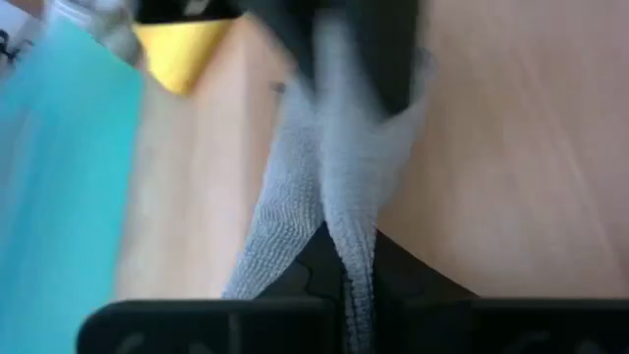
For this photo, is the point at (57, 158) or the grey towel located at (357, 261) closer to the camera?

The grey towel located at (357, 261), it seems.

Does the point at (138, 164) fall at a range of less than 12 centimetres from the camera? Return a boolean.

False

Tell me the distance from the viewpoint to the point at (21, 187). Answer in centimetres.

Close to 18.7 centimetres.

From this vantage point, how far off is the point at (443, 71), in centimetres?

12.7 centimetres from the camera.

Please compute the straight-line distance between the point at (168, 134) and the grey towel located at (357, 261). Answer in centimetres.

The distance is about 20.4 centimetres.

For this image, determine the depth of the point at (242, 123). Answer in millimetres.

Estimated at 190 millimetres.

